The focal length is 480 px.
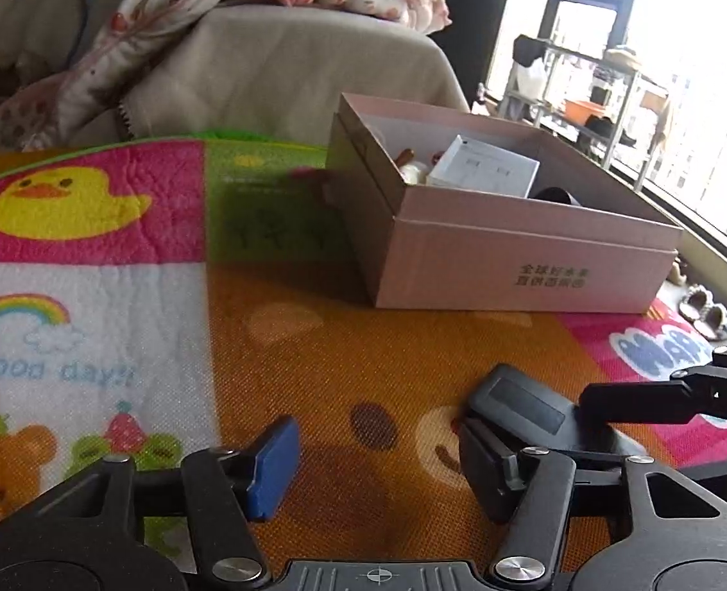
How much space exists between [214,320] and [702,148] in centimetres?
253.2

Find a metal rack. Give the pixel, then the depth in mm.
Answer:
(601, 83), 2190 mm

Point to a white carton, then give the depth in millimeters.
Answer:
[486,170], 326 millimeters

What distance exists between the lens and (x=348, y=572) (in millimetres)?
60

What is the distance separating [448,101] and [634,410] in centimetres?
39.7

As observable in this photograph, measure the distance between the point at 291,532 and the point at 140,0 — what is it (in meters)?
0.54

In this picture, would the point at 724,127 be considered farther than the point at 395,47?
Yes

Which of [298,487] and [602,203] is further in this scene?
[602,203]

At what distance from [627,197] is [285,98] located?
12.83 inches

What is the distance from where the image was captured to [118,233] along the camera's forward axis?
26.2 centimetres

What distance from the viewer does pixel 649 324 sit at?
28.5 centimetres

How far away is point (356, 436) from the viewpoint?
174mm

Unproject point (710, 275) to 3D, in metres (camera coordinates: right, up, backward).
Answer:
(1.515, 0.103, -1.702)

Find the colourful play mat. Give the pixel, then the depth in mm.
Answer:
(56, 301), 200 mm

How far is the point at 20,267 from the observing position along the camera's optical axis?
0.21 metres

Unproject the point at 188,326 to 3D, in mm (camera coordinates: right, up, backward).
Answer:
(-79, -14, -208)

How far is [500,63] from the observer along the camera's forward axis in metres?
3.27

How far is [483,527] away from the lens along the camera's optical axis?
5.84 inches

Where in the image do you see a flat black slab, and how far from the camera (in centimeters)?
(530, 414), 19.0 centimeters

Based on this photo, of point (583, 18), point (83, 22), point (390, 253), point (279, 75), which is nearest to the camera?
point (390, 253)

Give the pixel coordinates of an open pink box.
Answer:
(505, 269)

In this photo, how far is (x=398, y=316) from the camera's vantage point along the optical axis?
242 millimetres
